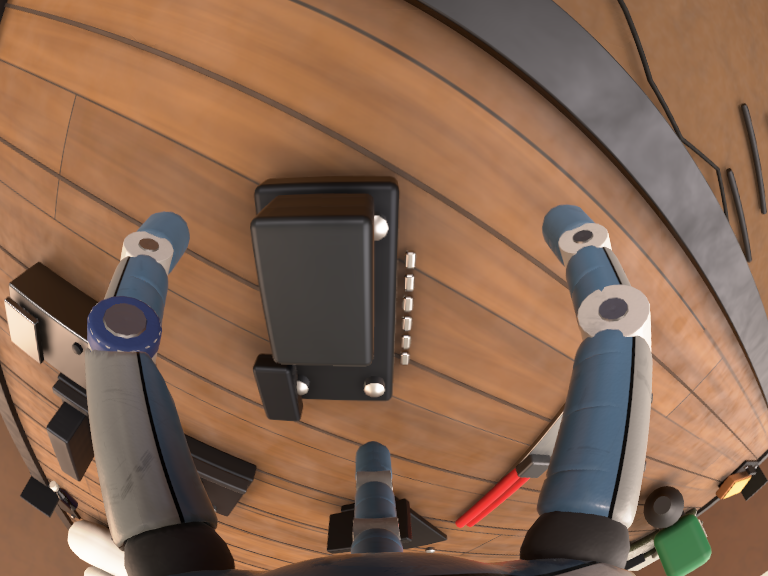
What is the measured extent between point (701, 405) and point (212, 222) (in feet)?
2.197

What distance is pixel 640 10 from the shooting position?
684mm

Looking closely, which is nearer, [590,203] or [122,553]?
[590,203]

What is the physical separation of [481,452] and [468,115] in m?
0.350

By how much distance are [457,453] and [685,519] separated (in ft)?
1.999

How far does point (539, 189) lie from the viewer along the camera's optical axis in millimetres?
226

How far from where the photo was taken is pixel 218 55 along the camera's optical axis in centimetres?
17.8

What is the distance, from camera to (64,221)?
8.92 inches

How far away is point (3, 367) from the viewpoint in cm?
32.9

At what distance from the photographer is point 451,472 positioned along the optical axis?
38.8cm

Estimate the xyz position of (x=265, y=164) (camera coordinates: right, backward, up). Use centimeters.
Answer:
(-7.9, -21.7, 8.2)

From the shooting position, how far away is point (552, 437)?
35.3cm

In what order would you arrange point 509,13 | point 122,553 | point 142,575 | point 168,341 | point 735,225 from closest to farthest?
point 142,575
point 509,13
point 168,341
point 122,553
point 735,225

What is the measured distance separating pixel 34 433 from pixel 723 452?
148.4 cm

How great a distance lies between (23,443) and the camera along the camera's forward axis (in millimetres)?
424

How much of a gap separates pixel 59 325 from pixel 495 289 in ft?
1.245

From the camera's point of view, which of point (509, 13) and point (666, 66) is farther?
point (666, 66)

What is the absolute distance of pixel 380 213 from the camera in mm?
206

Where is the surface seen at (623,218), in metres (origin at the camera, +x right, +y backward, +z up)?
(0.191, -0.235, 0.055)

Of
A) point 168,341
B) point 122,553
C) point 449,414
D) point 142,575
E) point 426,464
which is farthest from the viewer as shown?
point 122,553

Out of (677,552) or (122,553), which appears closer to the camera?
(677,552)

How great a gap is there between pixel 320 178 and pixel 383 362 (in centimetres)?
14.0

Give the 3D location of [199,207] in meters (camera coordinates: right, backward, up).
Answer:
(-0.134, -0.230, 0.058)
